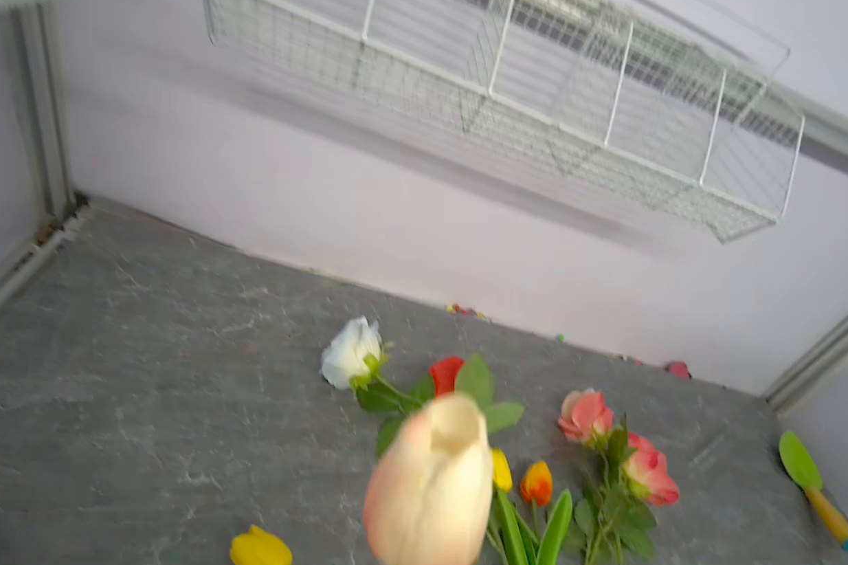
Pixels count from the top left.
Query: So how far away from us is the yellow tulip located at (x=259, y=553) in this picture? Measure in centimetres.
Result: I'd estimate 34.5 cm.
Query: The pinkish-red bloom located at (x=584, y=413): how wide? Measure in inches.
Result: I'd say 2.4 in.
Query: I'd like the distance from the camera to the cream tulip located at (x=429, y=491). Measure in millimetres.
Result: The depth is 105 mm.
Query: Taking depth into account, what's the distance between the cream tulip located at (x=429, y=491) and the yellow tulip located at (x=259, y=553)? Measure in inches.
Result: Close to 11.6 in.
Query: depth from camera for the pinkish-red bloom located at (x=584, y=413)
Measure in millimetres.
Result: 573 mm, roughly.
